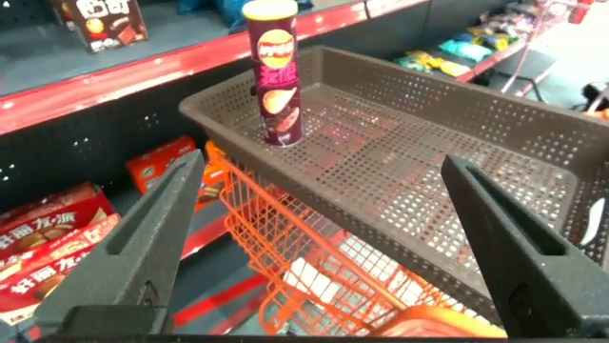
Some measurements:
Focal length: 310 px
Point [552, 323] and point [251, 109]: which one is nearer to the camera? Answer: Point [552, 323]
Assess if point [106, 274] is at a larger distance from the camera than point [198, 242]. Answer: No
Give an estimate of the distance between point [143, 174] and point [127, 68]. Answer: 11.7 inches
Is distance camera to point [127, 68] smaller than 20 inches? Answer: Yes
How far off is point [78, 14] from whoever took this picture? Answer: 16.1 inches
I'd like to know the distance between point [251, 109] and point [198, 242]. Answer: 10.9 inches
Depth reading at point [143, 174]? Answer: 26.0 inches
